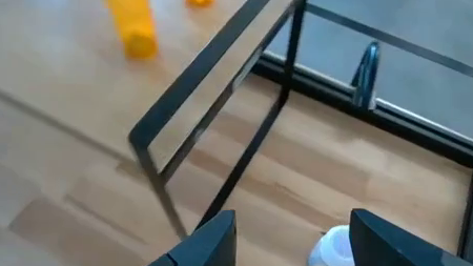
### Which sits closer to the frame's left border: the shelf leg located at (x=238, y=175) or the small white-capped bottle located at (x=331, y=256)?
the shelf leg

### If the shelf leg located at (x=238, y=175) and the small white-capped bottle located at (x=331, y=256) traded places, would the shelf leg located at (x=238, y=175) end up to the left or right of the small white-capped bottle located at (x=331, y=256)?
right

